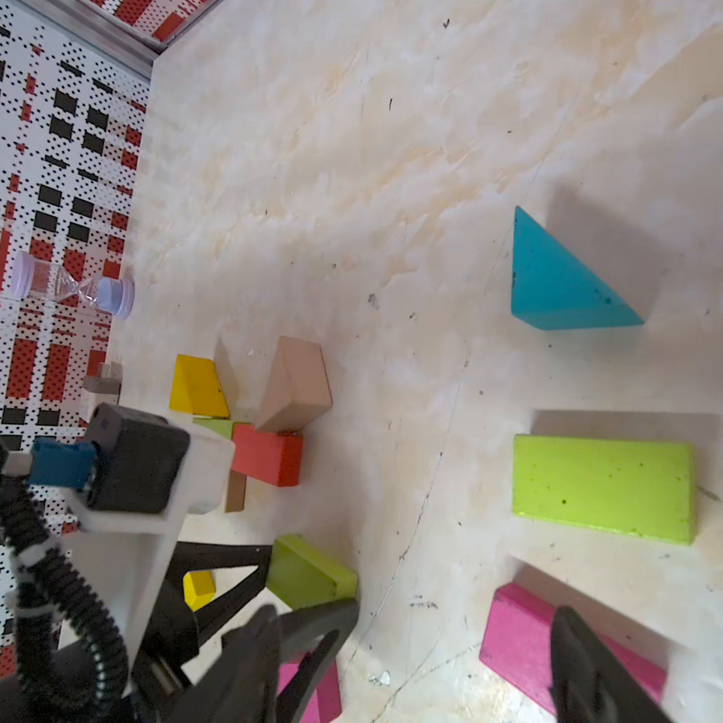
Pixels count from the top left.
the magenta block near (513, 640) sideways distance from gripper: right by 0.04 meters
the magenta block near (513, 640) ahead of fingertips along the gripper's pointing direction: 0.05 meters
TCP vertical move in camera frame for the magenta block near (513, 640): down
